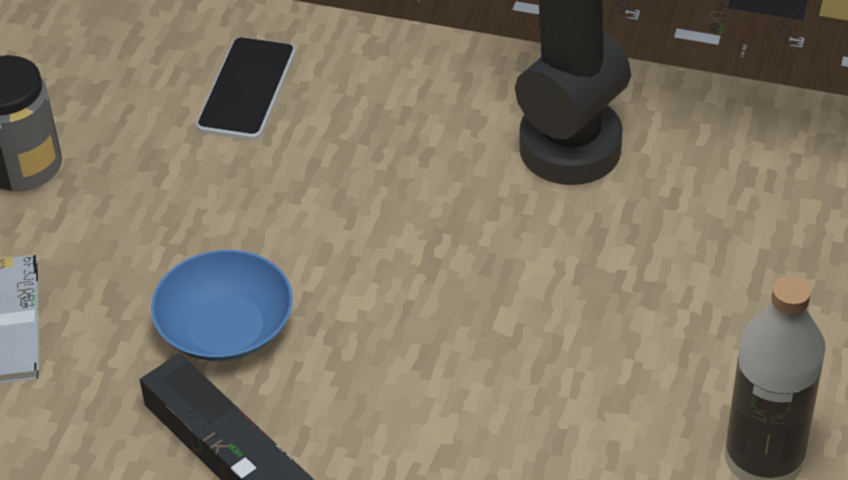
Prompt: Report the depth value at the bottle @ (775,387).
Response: 1.63 metres

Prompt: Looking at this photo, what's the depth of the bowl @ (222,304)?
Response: 1.88 metres

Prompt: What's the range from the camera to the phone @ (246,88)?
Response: 2.08 metres

